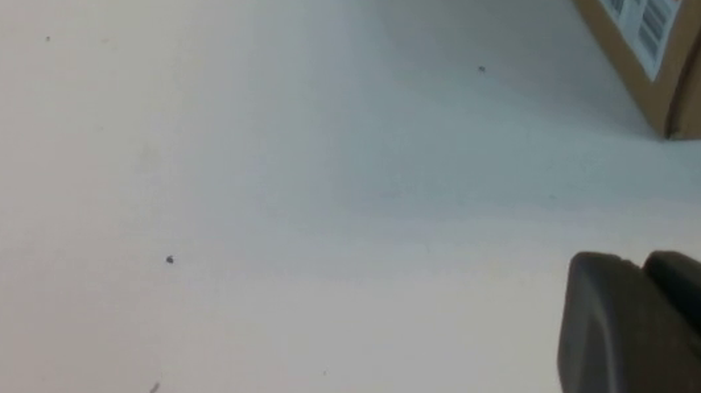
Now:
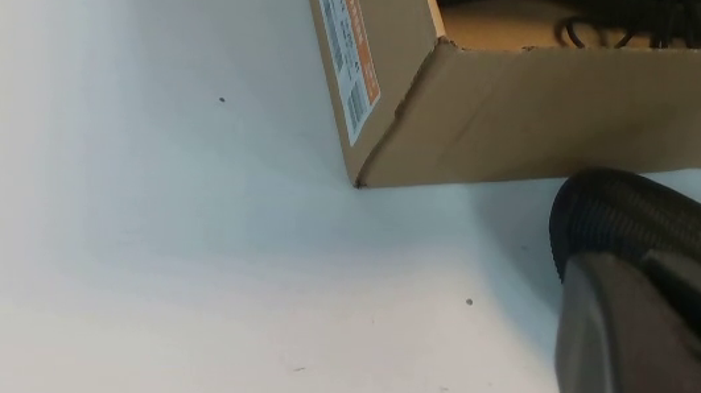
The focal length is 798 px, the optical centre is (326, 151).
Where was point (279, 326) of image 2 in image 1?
hidden
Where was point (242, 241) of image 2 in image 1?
[529, 191]
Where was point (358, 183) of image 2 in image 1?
[668, 129]
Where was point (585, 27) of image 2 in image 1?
out of view
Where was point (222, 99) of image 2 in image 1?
[481, 72]
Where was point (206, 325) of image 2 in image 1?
[500, 272]
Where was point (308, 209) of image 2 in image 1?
[607, 160]
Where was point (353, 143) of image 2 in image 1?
[654, 76]
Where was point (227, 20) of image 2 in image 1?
[474, 6]
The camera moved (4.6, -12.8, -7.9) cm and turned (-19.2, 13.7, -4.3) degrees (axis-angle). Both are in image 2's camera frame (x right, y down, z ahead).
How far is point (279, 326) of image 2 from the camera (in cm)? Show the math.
In image 1: hidden, so can't triangulate
Depth by eye ≈ 36.6 cm
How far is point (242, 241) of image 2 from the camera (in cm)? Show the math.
In image 1: (529, 191)
Lens distortion: small
Corrected for the turn = (529, 191) rotated by (19.2, -13.7, 4.3) degrees = (343, -72)
Parallax in y = -72 − 241 = -313 px
Pixels from centre = -72 − 151 = -223 px
Depth = (focal length × move down − pixels from centre × move ahead) / parallax = (798 × (-12.8) − (-223) × (-7.9)) / (-313) = (-10214.4 − 1761.7) / (-313) = -11976.1 / (-313) = 38.3 cm
